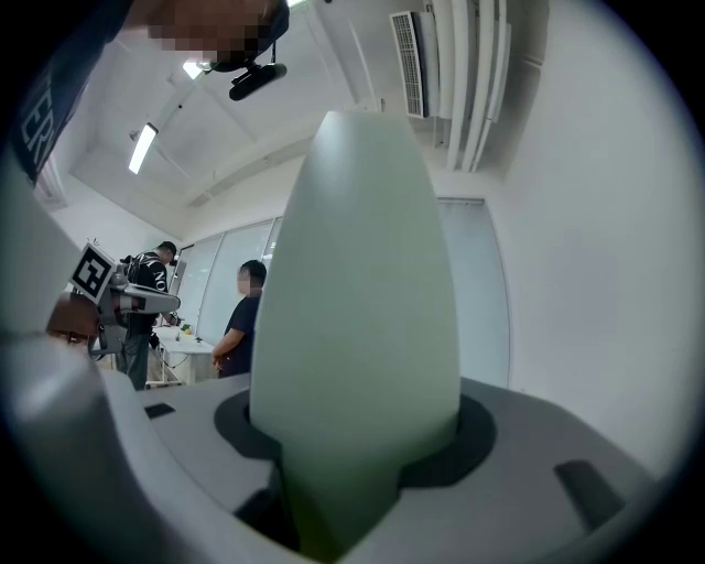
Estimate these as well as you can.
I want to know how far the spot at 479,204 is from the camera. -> 1.140 meters.
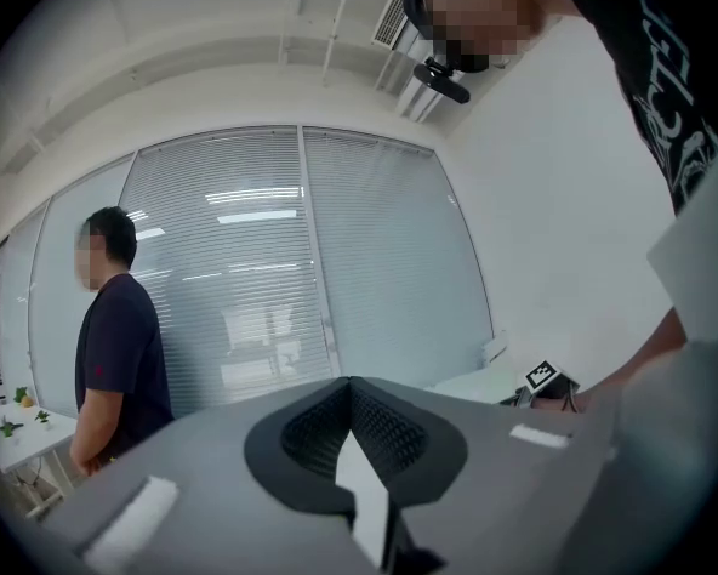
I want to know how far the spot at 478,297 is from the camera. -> 1.098 meters.
